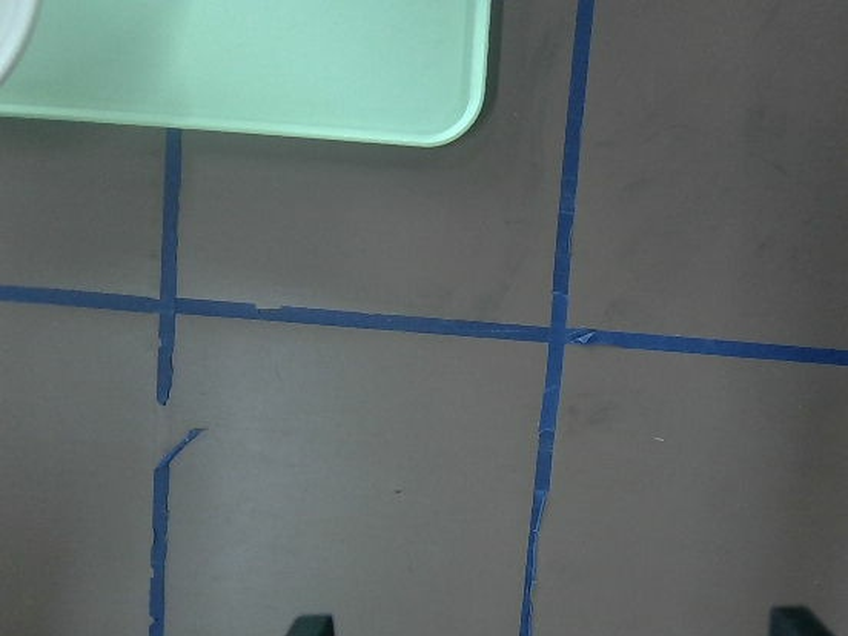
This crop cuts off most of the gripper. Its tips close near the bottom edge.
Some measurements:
Should the TCP slide left or right to align with the mint-green rectangular tray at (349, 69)?
=> left
What is the forward (approach-axis) distance from the jaw tips to the mint-green rectangular tray (centimetres)?
=> 28.6
